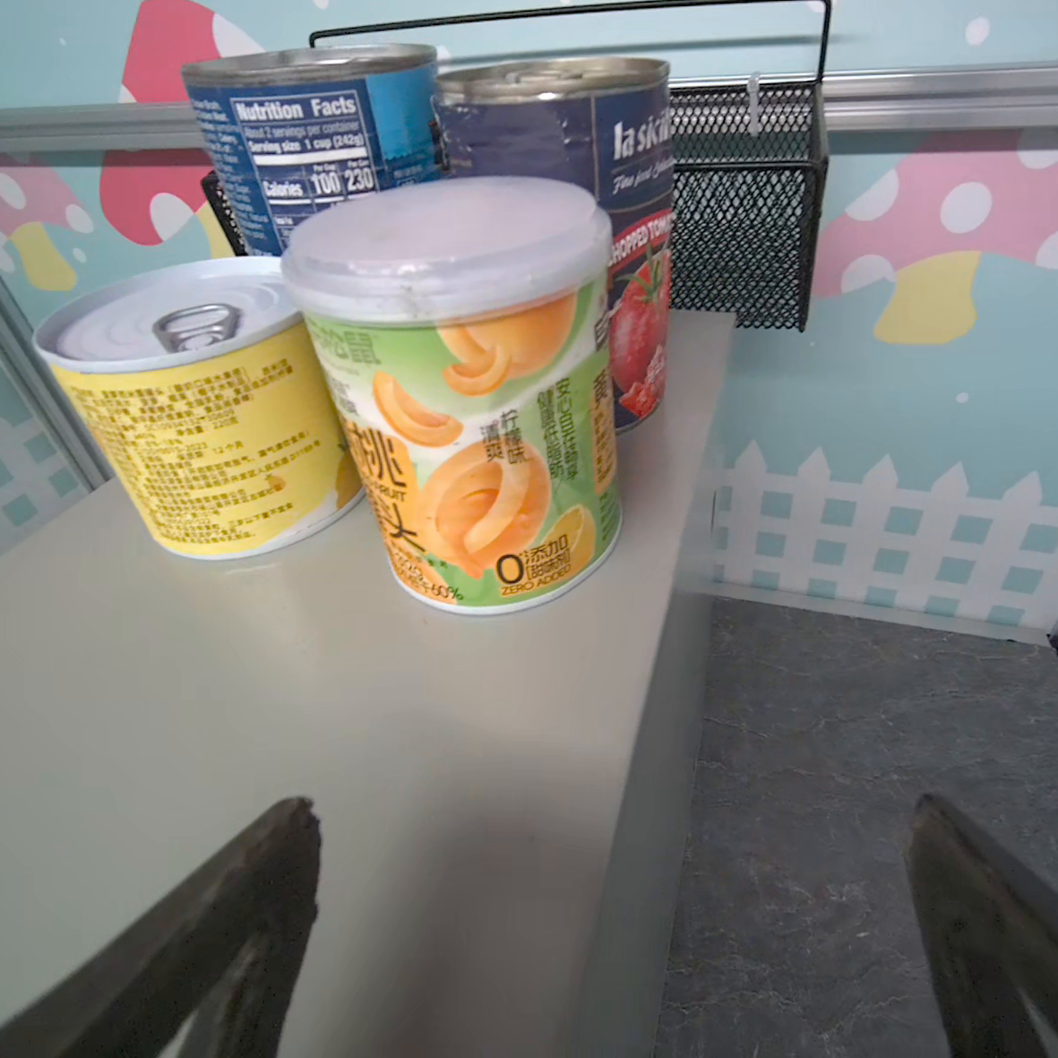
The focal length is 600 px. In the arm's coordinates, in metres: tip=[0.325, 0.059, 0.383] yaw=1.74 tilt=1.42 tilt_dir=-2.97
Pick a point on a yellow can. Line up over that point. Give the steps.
Yellow can: pixel (181, 357)
Where the gripper would land: (608, 915)
Offset right in the picture ≈ -0.106 m
Offset up in the picture ≈ 0.095 m
Picture right, in the arm's axes = (cos(yaw), sin(yaw)) = (cos(1.74), sin(1.74)) = (-0.168, 0.986)
Picture up, in the arm's axes = (-sin(yaw), cos(yaw)) = (-0.986, -0.168)
Move = offset right · picture right + offset up · picture up = -0.106 · (-0.168, 0.986) + 0.095 · (-0.986, -0.168) = (-0.076, -0.120) m
Target = tip + move = (0.325, 0.059) + (-0.076, -0.120) = (0.249, -0.061) m
Length of the move = √((-0.076)² + (-0.120)²) = 0.142 m
Already lined up (within 0.02 m)? 0.142 ≥ 0.02, so no
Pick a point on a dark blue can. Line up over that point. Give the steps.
Dark blue can: pixel (318, 123)
Where the gripper would land: (608, 915)
Offset right in the picture ≈ -0.088 m
Offset up in the picture ≈ 0.170 m
Picture right, in the arm's axes = (cos(yaw), sin(yaw)) = (cos(1.74), sin(1.74)) = (-0.168, 0.986)
Picture up, in the arm's axes = (-sin(yaw), cos(yaw)) = (-0.986, -0.168)
Move = offset right · picture right + offset up · picture up = -0.088 · (-0.168, 0.986) + 0.170 · (-0.986, -0.168) = (-0.153, -0.115) m
Target = tip + move = (0.325, 0.059) + (-0.153, -0.115) = (0.172, -0.056) m
Length of the move = √((-0.153)² + (-0.115)²) = 0.191 m
Already lined up (within 0.02 m)? 0.191 ≥ 0.02, so no
